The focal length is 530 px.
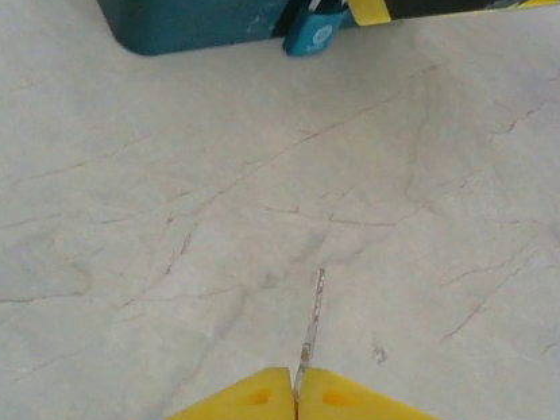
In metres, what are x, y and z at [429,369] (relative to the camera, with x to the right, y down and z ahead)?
(0.057, 0.060, 0.200)

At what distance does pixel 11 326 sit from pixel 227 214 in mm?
78

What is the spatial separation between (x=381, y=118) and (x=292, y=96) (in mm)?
45

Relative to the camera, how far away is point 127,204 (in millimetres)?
182

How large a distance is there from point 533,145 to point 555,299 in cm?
8.9

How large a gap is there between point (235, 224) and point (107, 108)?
6.3 centimetres

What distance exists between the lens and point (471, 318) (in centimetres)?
21.8

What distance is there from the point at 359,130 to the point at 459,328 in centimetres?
9.5

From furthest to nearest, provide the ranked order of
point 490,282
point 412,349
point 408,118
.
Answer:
point 408,118 > point 490,282 > point 412,349

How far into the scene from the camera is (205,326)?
174mm

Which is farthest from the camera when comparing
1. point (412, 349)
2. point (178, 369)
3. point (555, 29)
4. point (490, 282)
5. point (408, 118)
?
point (555, 29)

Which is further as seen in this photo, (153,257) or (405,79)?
(405,79)

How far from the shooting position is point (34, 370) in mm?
150

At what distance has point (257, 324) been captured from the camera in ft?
0.595

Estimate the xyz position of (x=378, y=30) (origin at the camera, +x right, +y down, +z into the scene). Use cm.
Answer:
(5.2, -9.4, 27.4)

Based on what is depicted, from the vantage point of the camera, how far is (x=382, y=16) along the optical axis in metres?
0.173

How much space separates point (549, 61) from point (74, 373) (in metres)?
0.323

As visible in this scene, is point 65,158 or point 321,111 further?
point 321,111

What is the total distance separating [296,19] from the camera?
22.8 cm

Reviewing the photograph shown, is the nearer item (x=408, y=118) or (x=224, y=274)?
(x=224, y=274)

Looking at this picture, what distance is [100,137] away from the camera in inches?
7.41

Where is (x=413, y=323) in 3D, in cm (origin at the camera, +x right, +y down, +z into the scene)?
(5.2, 4.4, 20.6)

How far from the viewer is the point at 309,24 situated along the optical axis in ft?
0.731
